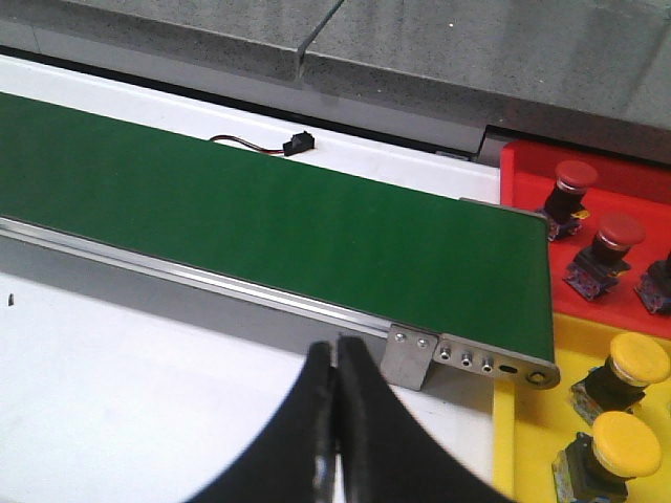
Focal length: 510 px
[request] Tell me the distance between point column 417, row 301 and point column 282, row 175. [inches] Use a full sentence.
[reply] The straight-line distance between point column 417, row 301 and point column 282, row 175 is 6.7in.
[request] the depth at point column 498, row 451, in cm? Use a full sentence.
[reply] In camera coordinates, point column 498, row 451 has a depth of 33.8cm.
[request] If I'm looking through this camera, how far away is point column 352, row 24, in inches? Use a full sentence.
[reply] Point column 352, row 24 sits 25.5in from the camera.
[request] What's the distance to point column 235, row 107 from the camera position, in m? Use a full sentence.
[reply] The camera is separated from point column 235, row 107 by 0.670m.
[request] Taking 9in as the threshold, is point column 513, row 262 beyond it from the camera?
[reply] yes
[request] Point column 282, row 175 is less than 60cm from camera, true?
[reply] yes
